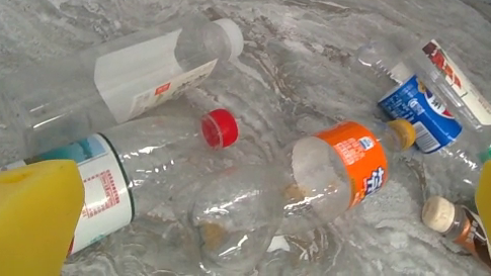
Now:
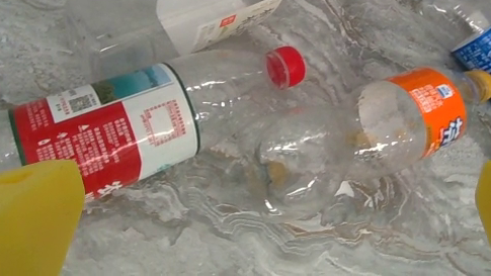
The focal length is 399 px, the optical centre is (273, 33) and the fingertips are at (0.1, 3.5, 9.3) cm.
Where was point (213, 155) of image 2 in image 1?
[149, 220]
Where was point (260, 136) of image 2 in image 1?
[195, 199]
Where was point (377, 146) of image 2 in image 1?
[304, 199]
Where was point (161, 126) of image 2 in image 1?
[94, 197]
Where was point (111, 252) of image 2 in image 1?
out of view
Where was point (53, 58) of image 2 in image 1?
out of view
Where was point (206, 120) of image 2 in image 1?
[140, 187]
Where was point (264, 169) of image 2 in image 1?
[197, 231]
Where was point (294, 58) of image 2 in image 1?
[226, 120]
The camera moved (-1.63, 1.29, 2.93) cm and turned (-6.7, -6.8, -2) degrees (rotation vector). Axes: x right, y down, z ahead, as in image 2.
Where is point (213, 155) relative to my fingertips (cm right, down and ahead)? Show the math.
In image 1: (149, 220)
Lens distortion: small
Without the rotation = (149, 220) rotated by (6.7, 6.8, 2) degrees = (198, 158)
Disparity in x = 198 - 213 = -15 px
Pixels from centre = 198 - 273 = -75 px
Depth = (focal length × move right - pixels from centre × move ahead) / disparity = (399 × (-1.63) - (-75) × 2.93) / (-15) = (-650.37 - (-219.75)) / (-15) = -430.62 / (-15) = 28.7 cm
Right of the camera = (x - centre x) × depth / focal length = (213 - 273) × 28.7 / 399 = -4.3 cm
Down from the camera = (y - centre y) × depth / focal length = (155 - 33) × 28.7 / 399 = 8.8 cm
Offset = (right, down, depth) - fingertips = (-4.3, 8.8, 28.7) - (0.1, 3.5, 9.3) = (-4.4, 5.3, 19.4) cm
Between the fingers? no
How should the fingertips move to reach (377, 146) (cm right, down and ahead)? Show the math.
In image 1: (304, 199)
Lens distortion: small
Without the rotation = (304, 199) rotated by (6.7, 6.8, 2) degrees = (345, 150)
Disparity in x = 345 - 377 = -32 px
Pixels from centre = 345 - 273 = 72 px
Depth = (focal length × move right - pixels from centre × move ahead) / disparity = (399 × (-1.63) - 72 × 2.93) / (-32) = (-650.37 - 210.96) / (-32) = -861.33 / (-32) = 26.9 cm
Right of the camera = (x - centre x) × depth / focal length = (377 - 273) × 26.9 / 399 = 7.0 cm
Down from the camera = (y - centre y) × depth / focal length = (146 - 33) × 26.9 / 399 = 7.6 cm
Offset = (right, down, depth) - fingertips = (7.0, 7.6, 26.9) - (0.1, 3.5, 9.3) = (6.9, 4.1, 17.6) cm
Between the fingers? no
